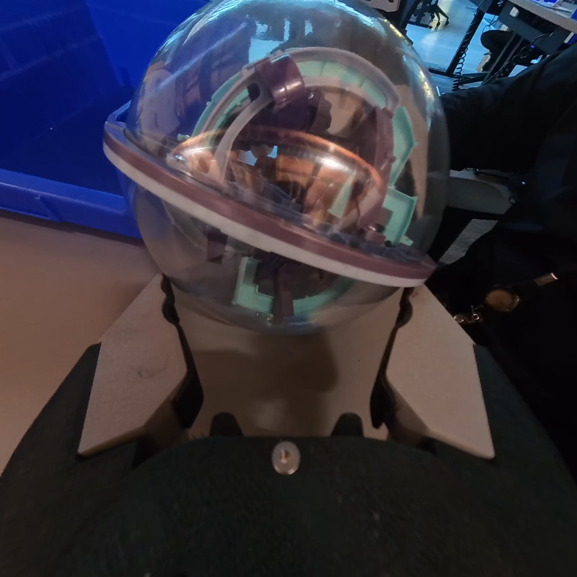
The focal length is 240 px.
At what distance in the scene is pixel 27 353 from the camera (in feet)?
0.51

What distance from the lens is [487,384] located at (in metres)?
0.07

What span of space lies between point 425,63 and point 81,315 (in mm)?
4557

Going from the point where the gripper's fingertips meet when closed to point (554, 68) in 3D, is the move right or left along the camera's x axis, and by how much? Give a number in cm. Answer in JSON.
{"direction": "right", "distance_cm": 30.3}

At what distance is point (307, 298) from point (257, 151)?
0.05 m

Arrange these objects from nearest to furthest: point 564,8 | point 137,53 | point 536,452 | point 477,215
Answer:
point 536,452
point 137,53
point 477,215
point 564,8

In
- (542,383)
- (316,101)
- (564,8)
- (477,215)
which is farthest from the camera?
(564,8)

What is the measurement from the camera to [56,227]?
0.683ft

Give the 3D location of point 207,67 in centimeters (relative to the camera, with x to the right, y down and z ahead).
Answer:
(-2.8, -7.6, 8.3)

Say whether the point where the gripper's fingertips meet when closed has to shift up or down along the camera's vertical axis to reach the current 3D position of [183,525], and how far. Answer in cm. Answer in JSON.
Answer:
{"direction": "down", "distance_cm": 5.5}

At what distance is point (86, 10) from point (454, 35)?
6442 millimetres

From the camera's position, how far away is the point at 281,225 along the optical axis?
6.7cm

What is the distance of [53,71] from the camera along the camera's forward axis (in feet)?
0.88

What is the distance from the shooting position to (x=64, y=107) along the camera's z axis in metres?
0.28

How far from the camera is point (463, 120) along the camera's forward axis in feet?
1.14

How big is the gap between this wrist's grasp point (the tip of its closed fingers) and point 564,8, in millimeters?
2712

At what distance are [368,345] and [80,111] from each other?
0.43 m

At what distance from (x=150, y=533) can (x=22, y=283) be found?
22.5 centimetres

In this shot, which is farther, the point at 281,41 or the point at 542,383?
the point at 542,383

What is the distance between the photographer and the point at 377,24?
0.09 metres

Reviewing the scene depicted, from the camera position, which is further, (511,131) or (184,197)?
(511,131)

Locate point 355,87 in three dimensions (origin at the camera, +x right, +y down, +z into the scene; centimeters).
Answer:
(2.3, -6.8, 8.1)

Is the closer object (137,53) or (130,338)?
(130,338)

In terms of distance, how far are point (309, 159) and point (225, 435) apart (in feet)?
0.27

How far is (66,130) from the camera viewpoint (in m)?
0.28

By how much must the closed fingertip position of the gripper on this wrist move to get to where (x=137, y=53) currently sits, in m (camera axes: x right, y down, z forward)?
(-0.199, -0.295, 0.167)

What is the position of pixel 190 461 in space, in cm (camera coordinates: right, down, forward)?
(-2.0, 3.5, 4.9)
